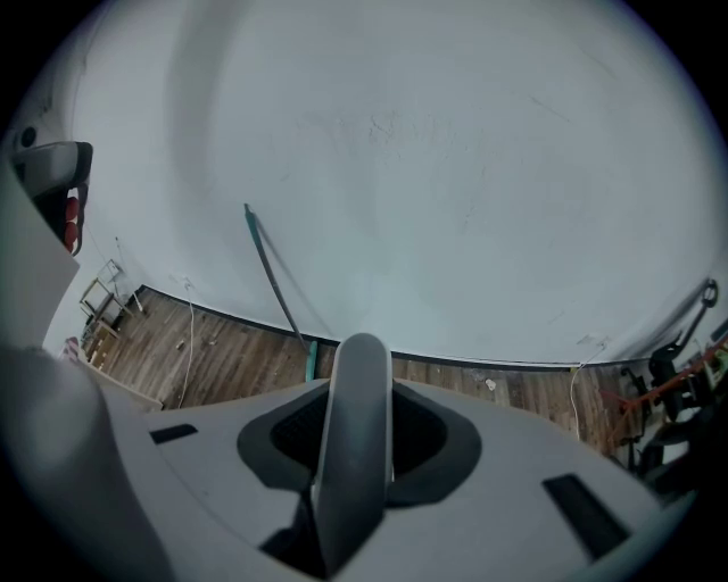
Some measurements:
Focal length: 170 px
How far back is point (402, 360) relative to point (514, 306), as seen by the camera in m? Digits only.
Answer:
0.382
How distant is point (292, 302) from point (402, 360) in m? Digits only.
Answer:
0.582
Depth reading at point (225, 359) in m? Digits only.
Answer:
0.838
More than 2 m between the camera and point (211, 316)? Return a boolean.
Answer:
false
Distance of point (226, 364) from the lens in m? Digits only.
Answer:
0.820
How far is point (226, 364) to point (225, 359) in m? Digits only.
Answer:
0.034
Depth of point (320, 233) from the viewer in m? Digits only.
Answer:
0.414
